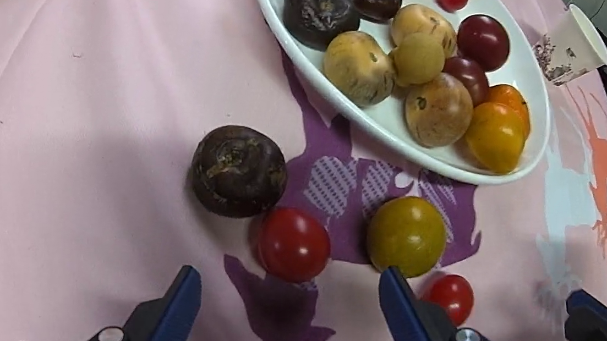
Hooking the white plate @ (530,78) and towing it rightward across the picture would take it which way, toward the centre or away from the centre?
Away from the centre.
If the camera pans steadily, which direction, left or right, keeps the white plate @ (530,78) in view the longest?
Right.
